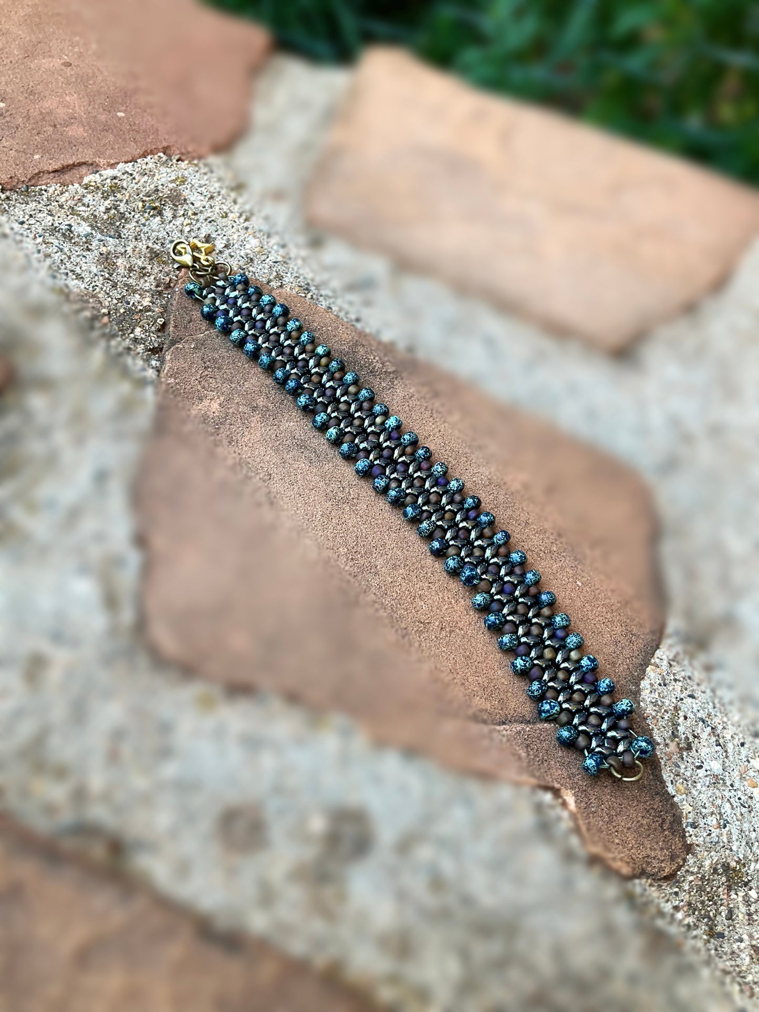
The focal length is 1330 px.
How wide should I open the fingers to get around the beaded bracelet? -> 1.5 cm
